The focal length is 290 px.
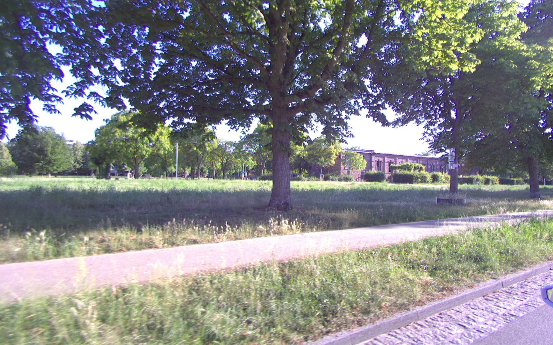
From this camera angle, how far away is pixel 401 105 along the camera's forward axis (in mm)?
10843

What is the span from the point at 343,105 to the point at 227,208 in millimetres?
4710

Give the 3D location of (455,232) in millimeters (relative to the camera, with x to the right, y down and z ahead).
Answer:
(3751, 1211, 5952)

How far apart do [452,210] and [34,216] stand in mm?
12139

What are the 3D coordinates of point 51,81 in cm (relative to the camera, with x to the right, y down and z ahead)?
(-687, -268, 878)

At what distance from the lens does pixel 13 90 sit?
7.82 m

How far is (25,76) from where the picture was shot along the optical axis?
764cm

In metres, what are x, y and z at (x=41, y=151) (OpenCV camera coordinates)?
(-51.83, -4.50, 63.32)

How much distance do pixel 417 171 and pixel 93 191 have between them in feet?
170

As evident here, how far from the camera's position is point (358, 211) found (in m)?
8.52

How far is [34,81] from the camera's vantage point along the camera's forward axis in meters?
7.75

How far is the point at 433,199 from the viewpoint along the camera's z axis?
1320 centimetres

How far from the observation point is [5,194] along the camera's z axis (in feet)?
29.0

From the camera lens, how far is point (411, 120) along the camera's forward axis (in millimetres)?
15715

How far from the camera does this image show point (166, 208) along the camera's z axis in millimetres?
7469

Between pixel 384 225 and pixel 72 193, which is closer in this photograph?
pixel 384 225

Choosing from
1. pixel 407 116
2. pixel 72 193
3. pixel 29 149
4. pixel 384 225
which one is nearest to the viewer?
pixel 384 225

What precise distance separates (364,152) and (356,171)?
4855mm

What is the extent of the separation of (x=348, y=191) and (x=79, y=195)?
13.0 m

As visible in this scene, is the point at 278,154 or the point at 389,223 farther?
the point at 278,154

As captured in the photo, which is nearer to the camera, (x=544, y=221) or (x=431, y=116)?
(x=544, y=221)

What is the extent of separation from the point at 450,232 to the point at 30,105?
12290 millimetres

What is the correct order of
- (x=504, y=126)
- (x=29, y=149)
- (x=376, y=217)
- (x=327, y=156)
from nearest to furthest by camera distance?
1. (x=376, y=217)
2. (x=504, y=126)
3. (x=327, y=156)
4. (x=29, y=149)
